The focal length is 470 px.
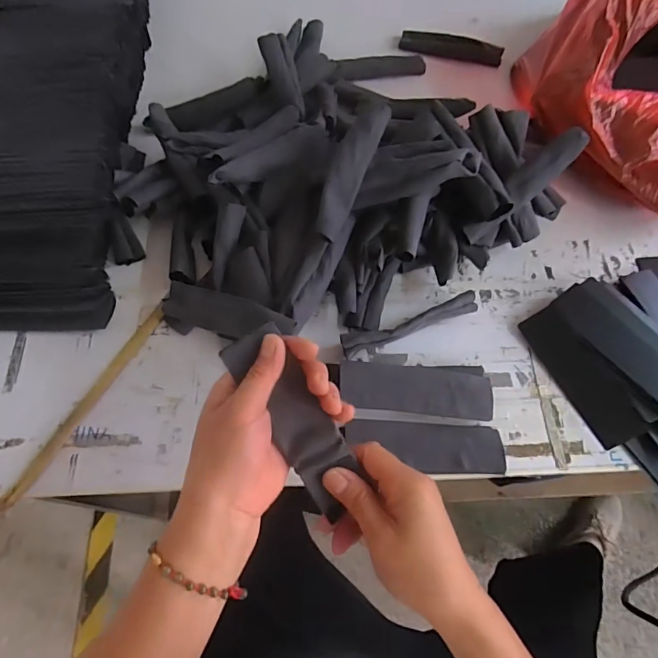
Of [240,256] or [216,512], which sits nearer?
[216,512]

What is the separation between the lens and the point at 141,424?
0.450m

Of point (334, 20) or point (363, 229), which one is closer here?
point (363, 229)

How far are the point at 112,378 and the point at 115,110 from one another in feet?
1.004

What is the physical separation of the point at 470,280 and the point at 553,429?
18.0 cm

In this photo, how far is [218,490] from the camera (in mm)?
296

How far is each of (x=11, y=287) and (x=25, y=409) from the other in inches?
5.16

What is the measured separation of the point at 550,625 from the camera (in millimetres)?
682

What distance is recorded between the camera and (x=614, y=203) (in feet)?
1.879

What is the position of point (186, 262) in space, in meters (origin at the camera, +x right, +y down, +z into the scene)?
(-0.150, -0.070, 0.490)

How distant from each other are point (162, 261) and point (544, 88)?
512 mm

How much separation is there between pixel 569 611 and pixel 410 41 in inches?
34.18

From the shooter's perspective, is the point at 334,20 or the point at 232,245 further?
the point at 334,20

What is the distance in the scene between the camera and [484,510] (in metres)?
1.197

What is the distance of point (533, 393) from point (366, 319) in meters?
0.187

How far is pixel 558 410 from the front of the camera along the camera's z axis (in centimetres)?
47.1

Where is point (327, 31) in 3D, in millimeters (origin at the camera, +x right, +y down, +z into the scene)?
(-2, -626, 980)

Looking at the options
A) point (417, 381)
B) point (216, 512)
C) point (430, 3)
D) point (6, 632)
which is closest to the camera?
point (216, 512)

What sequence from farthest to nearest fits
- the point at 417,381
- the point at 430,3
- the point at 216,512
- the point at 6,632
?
the point at 6,632, the point at 430,3, the point at 417,381, the point at 216,512

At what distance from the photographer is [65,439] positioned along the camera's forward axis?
17.23 inches

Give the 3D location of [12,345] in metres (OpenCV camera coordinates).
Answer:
(-0.325, 0.017, 0.478)

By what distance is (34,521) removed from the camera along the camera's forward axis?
3.655ft

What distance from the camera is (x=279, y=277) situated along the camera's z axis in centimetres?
46.8
